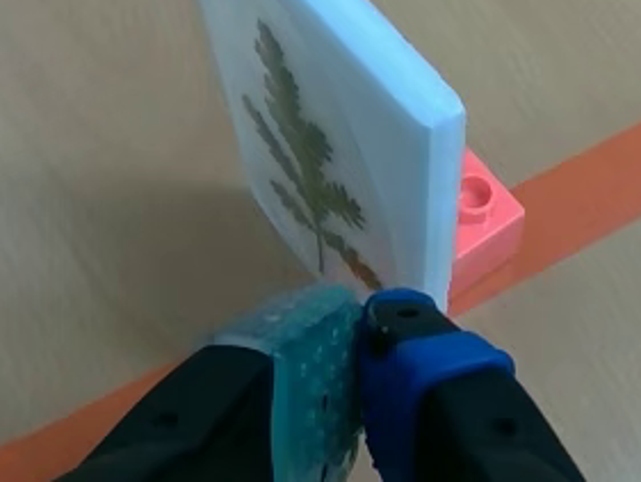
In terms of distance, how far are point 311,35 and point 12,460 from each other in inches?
4.64

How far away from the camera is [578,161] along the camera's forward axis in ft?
0.667

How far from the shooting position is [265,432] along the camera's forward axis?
102 millimetres

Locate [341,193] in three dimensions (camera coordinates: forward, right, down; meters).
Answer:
(0.136, 0.003, -0.007)

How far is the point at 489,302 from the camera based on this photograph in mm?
190

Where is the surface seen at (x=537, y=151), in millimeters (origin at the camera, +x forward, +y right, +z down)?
(205, 51, -21)

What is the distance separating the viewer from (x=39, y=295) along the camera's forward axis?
0.199m

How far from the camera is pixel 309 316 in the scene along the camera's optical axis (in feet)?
0.380

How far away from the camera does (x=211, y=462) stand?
0.302ft

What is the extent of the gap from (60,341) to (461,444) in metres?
0.126

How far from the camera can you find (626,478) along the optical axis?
170 millimetres

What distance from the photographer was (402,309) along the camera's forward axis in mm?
116

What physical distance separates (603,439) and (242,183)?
0.097m

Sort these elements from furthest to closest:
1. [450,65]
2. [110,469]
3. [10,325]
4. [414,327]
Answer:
[450,65], [10,325], [414,327], [110,469]

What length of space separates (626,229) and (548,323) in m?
0.030

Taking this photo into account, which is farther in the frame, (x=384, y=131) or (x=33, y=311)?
(x=33, y=311)

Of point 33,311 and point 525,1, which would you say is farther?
point 525,1
